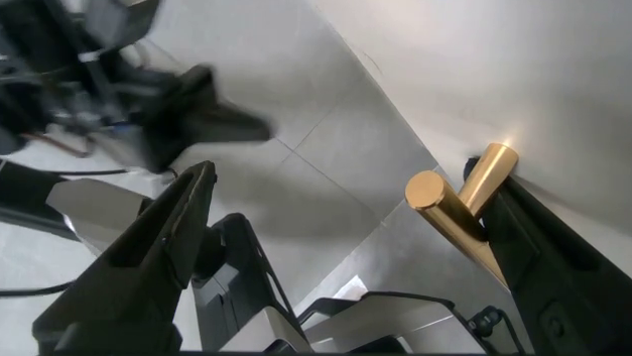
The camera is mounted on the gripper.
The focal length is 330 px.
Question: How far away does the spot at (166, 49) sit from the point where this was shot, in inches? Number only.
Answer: 20.2

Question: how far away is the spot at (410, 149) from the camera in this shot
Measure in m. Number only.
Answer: 0.816

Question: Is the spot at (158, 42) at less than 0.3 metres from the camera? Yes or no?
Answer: No

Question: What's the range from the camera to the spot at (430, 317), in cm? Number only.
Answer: 52.5

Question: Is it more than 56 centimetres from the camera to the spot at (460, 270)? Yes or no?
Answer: Yes

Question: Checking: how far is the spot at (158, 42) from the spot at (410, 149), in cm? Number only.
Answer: 58.9

